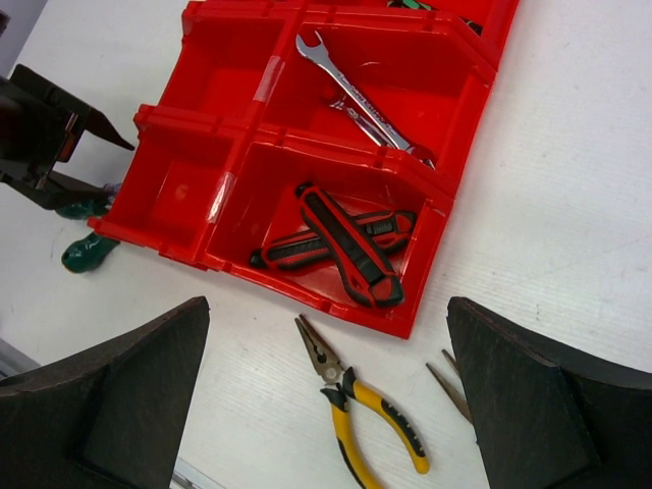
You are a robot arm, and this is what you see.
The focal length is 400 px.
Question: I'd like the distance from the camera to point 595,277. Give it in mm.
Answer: About 305 mm.

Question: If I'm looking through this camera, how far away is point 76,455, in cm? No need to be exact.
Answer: About 7 cm.

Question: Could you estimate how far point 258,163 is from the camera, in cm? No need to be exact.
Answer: About 35 cm.

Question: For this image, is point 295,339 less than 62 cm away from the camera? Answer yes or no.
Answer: Yes.

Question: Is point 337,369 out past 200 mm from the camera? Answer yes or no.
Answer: Yes.

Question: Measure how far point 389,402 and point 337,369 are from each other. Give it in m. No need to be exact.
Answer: About 0.05 m.

